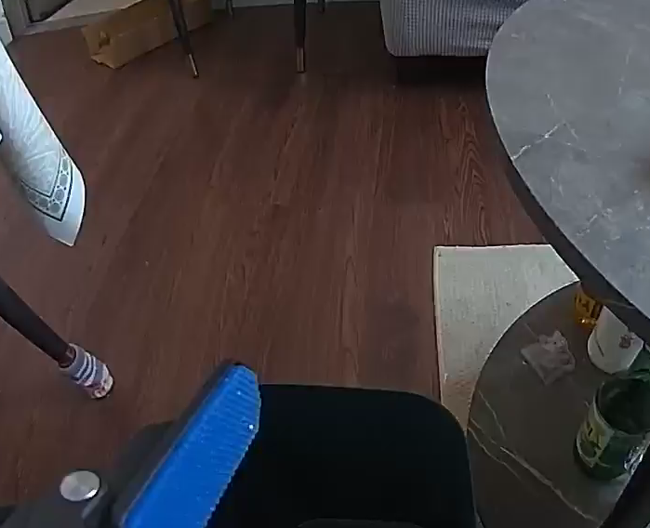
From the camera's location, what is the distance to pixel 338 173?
107.2 centimetres

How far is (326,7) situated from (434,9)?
693mm

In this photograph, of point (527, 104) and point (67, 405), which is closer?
point (527, 104)

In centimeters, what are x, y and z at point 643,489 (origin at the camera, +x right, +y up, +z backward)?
(17.2, -13.5, -27.2)

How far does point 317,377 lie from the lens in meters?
0.773

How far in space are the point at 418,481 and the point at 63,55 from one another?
1778 mm

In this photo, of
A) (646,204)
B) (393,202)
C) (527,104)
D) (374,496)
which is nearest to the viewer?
(646,204)

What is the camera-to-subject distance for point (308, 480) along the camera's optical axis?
56.2 cm

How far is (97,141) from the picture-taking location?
4.182ft

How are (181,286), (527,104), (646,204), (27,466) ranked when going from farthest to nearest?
(181,286) → (27,466) → (527,104) → (646,204)

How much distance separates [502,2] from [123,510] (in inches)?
45.01

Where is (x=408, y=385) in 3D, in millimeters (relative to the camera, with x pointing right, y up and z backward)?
(106, -161, -742)

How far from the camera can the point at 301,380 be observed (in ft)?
2.534

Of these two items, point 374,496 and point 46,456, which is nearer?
point 374,496

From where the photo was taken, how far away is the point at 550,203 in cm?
20.2

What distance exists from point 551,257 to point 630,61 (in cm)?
61.9

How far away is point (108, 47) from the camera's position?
154.6 centimetres

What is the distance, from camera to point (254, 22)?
1.634 metres

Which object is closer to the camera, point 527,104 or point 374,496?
point 527,104

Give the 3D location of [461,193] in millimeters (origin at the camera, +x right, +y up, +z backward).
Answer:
(241, 124, -987)

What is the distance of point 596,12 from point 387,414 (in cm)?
33.5

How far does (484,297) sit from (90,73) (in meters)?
1.343

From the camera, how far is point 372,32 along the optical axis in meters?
1.495
